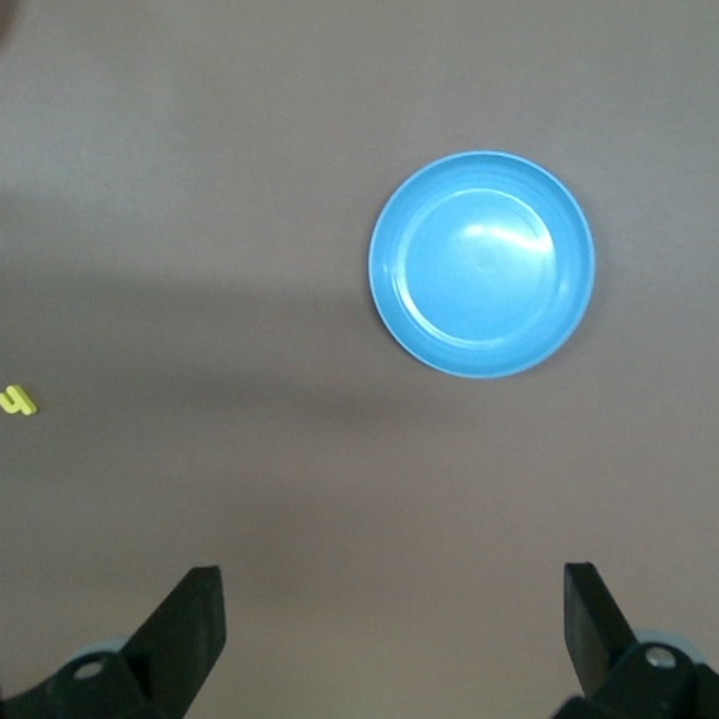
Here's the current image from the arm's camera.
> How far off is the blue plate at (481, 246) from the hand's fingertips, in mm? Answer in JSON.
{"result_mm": 400}
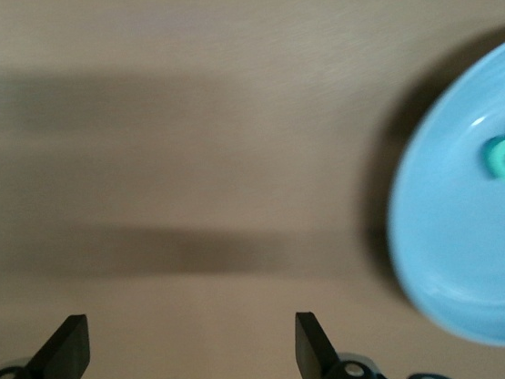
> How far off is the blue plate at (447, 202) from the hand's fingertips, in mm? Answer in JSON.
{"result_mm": 171}
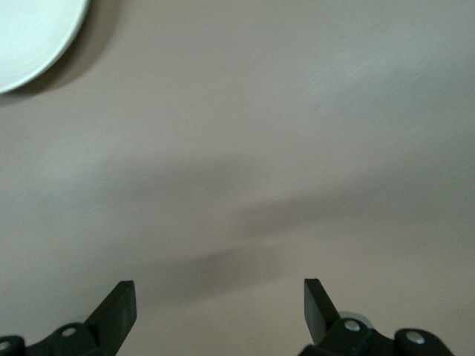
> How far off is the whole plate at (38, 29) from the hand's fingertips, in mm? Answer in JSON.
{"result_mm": 220}
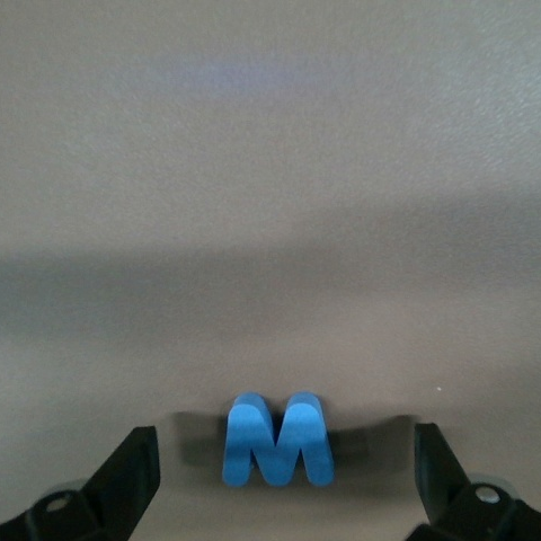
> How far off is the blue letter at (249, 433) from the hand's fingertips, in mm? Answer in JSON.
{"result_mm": 23}
